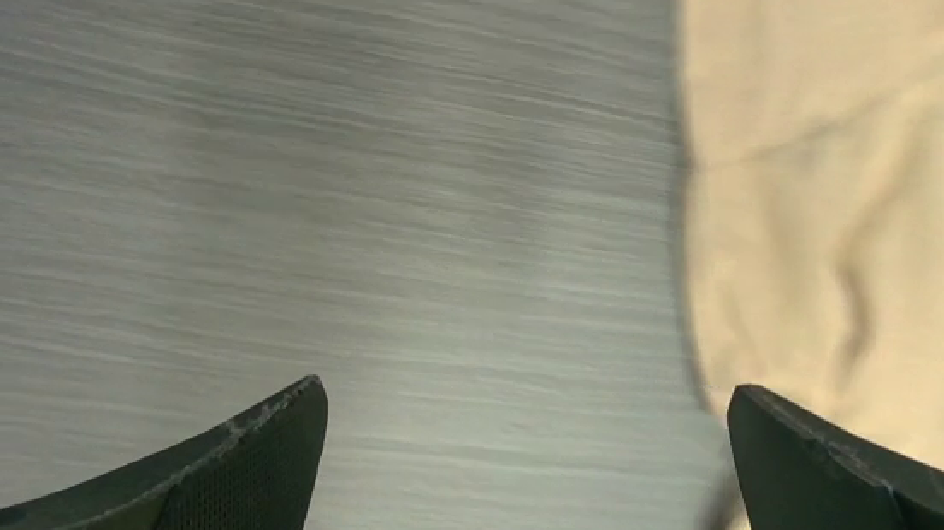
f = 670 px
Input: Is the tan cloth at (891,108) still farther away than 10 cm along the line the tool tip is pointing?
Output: yes
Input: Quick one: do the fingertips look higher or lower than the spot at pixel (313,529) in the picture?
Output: higher
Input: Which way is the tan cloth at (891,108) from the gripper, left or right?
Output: right
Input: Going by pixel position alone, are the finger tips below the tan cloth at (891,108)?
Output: yes
